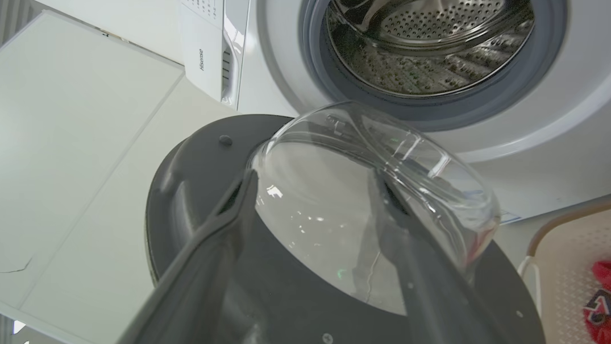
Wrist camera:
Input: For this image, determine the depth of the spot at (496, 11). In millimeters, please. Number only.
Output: 626
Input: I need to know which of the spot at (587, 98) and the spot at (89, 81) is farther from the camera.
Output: spot at (89, 81)
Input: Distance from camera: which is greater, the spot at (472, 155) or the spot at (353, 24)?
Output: spot at (353, 24)
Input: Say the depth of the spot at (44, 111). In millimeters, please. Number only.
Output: 1108
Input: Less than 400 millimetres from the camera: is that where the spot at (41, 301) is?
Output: Nope
